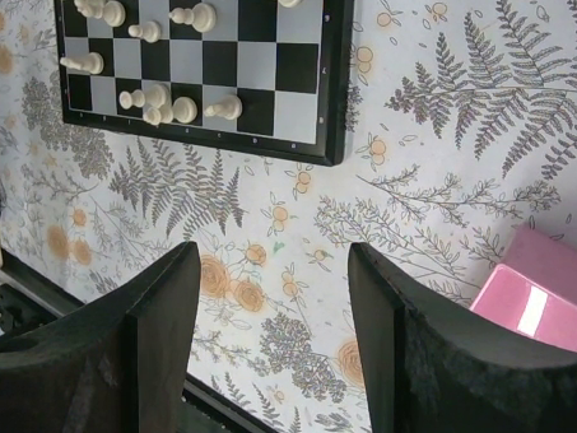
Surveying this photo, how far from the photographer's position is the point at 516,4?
266 millimetres

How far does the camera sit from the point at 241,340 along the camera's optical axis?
43.9 cm

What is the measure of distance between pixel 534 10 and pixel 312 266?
0.722ft

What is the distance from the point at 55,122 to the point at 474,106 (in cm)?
40.1

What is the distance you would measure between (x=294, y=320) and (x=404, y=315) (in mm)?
319

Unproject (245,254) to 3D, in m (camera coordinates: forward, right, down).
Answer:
(0.410, -0.036, 0.030)

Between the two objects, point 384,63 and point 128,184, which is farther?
point 128,184

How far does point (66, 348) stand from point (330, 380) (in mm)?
353

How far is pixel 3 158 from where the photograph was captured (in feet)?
1.832

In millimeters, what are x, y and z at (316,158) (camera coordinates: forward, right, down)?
(334, 19, -39)

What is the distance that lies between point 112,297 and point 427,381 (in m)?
0.061

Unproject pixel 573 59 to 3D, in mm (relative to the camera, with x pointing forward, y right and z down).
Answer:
(260, 150, -83)

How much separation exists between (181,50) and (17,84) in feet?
0.825

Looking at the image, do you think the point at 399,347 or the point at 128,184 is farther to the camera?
the point at 128,184

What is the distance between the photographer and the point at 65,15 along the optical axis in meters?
0.422

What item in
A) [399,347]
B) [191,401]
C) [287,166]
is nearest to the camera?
[399,347]

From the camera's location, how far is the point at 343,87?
32.0 cm

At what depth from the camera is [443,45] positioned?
11.42 inches

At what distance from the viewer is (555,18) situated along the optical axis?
25.8cm

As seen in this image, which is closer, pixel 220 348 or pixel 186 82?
pixel 186 82

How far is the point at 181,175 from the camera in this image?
42.3 cm

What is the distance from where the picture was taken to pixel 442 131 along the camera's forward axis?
304 millimetres

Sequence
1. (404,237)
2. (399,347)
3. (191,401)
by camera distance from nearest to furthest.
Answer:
(399,347), (404,237), (191,401)
